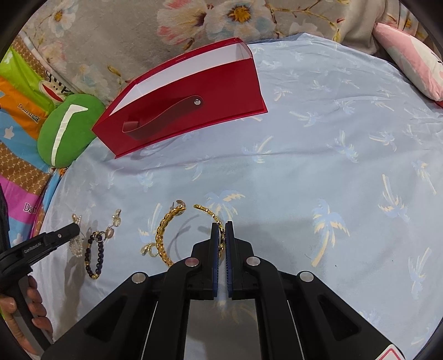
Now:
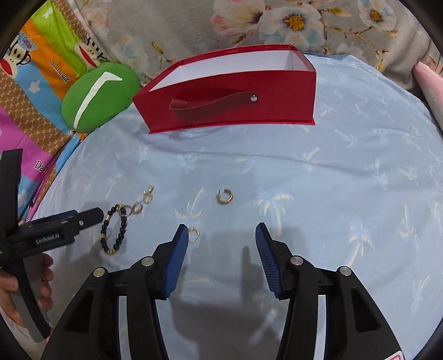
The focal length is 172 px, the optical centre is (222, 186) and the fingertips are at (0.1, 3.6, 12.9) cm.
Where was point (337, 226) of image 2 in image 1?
[298, 216]
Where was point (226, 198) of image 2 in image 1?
[179, 209]
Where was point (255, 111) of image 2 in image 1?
[203, 113]
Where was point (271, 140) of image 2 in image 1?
[221, 139]
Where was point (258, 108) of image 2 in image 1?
[205, 110]
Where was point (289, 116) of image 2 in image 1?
[239, 110]
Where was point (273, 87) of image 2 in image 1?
[214, 86]
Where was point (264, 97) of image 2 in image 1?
[207, 98]
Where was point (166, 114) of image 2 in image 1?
[125, 136]
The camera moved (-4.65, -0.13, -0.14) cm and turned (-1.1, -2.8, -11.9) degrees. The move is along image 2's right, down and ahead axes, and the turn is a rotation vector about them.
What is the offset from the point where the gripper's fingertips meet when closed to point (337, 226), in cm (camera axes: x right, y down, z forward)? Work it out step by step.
In image 1: (298, 216)
Lens distortion: too large to triangulate
Estimated depth ≈ 13.9 cm
Right of the camera ≈ 11.3 cm
Down from the camera ≈ 4.0 cm
From the fingertips = (right, down, depth) - fingertips = (11.3, 4.0, 13.9) - (0.1, 3.6, 12.9) = (11.2, 0.4, 1.0) cm
Between the fingers? no
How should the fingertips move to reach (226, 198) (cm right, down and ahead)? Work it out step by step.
In image 1: (179, 209)
Lens distortion: small
With the camera's turn undone = (179, 209) rotated by (1.1, 2.8, 11.9) degrees = (184, 197)
Shift in x = 184 - 226 = -42 px
Pixels from centre = 184 - 222 = -38 px
Depth = (focal length * move right - pixels from centre * move ahead) / shift = (172 * (-4.65) - (-38) * (-0.14)) / (-42) = (-799.8 - 5.32) / (-42) = -805.12 / (-42) = 19.2 cm
Right of the camera = (x - centre x) * depth / focal length = (226 - 222) * 19.2 / 172 = 0.4 cm
Down from the camera = (y - centre y) * depth / focal length = (198 - 186) * 19.2 / 172 = 1.3 cm
From the fingertips = (right, down, depth) - fingertips = (0.4, 1.3, 19.2) - (0.1, 3.6, 12.9) = (0.3, -2.3, 6.3) cm
Between the fingers? no
